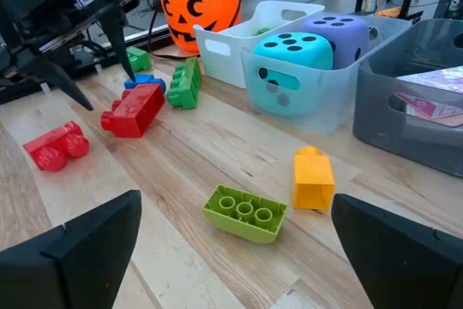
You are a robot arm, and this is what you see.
### Once the picture is rotated 180 degrees, which would have the larger top-origin y pixel value, the green brick at x=184, y=83 or the yellow brick at x=313, y=178?
the green brick

### In the camera's view, should the gripper head left or right to get from the yellow brick at x=313, y=178 to the green brick at x=184, y=83?
left

### Suppose a hand passes sideways just in front of the lens, blocking the yellow brick at x=313, y=178 later than the green brick at x=184, y=83. From which side, left or right, did it enter?
left

### If this were one lens of a stereo pair, which would show the larger disparity between left and right images: the yellow brick at x=313, y=178 or the green brick at x=184, y=83?
the yellow brick

